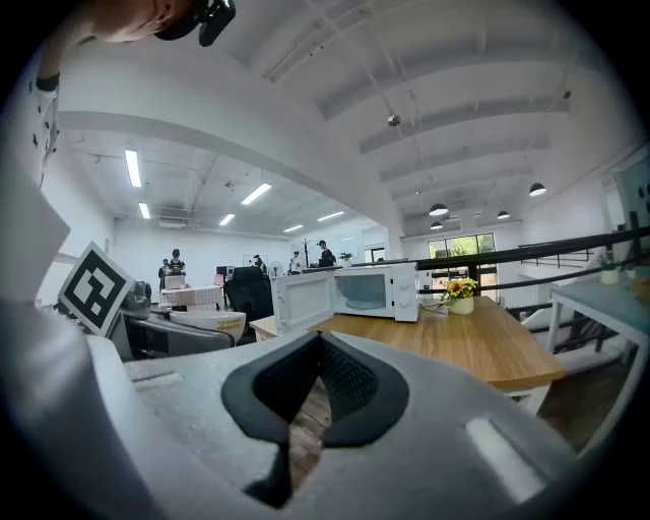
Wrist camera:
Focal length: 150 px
(1) Estimate depth: pixel (328, 191). Roughly is fine. Spell it out.
Solution: Two hundred twenty centimetres
(2) Where along the depth axis is pixel (256, 208), counting from the camera? Roughly is fine. Spell it out.
Solution: Four hundred seventy-nine centimetres
(3) Please tell me the depth of pixel (285, 294) as seen from the camera. Roughly is fine. Spell it out.
Solution: Sixty-one centimetres
(4) Next: depth of pixel (362, 258) minus depth of pixel (367, 199). Roughly is fine. Spell it out.
Solution: One hundred ninety-four centimetres
(5) How much distance separates the camera from pixel (310, 231)? Roughly is fine. Spell it out.
Solution: Five hundred sixty-seven centimetres
(6) What is the distance between pixel (256, 208) and pixel (310, 231), measured point to point? Roughly is fine. Spell it out.
Solution: Two hundred seven centimetres
(7) How far off is pixel (246, 252) from whoever took this picture? Roughly is fine. Spell it out.
Solution: Five hundred fifty-five centimetres
